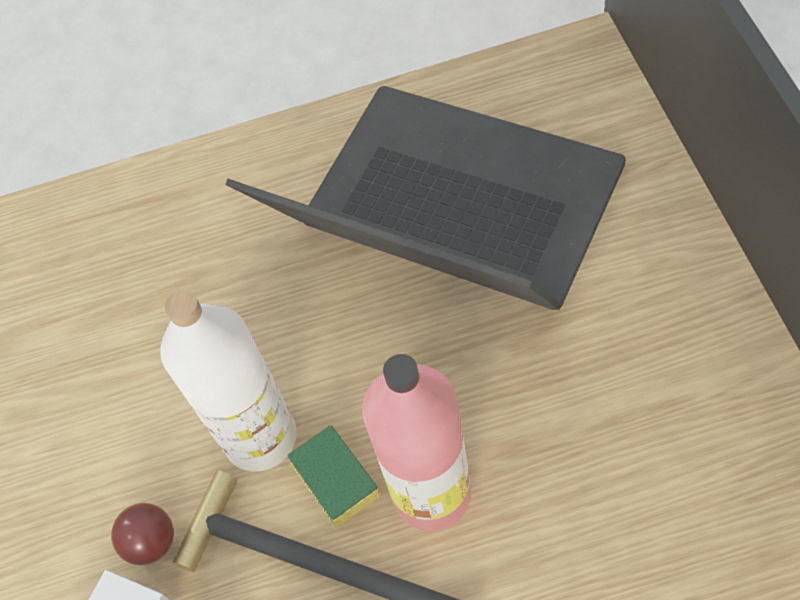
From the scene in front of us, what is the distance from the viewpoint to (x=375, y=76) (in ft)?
8.148

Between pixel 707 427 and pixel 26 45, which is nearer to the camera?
pixel 707 427

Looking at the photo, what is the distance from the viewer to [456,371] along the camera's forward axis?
1.226 meters

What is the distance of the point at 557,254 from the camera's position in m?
1.276

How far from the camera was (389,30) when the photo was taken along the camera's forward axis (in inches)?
100.49

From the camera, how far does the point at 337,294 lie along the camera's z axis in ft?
4.257

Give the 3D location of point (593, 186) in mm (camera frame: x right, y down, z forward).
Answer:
(245, -144, 1320)

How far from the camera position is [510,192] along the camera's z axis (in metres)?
1.329

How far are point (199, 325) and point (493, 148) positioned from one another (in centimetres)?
55.7

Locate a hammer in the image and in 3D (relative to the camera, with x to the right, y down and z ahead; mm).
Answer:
(284, 549), at (-124, 267, 1116)

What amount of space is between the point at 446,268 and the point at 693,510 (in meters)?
0.382

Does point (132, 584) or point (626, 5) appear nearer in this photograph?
point (132, 584)

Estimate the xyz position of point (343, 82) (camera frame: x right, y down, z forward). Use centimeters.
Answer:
(-13.5, -51.9, 248.6)

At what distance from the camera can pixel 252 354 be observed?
1022 mm

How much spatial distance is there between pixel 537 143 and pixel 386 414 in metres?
0.572

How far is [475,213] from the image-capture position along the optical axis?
1319 mm

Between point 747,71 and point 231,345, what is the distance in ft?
1.996

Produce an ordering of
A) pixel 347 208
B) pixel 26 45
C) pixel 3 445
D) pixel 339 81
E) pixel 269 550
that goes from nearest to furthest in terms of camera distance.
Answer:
1. pixel 269 550
2. pixel 3 445
3. pixel 347 208
4. pixel 339 81
5. pixel 26 45
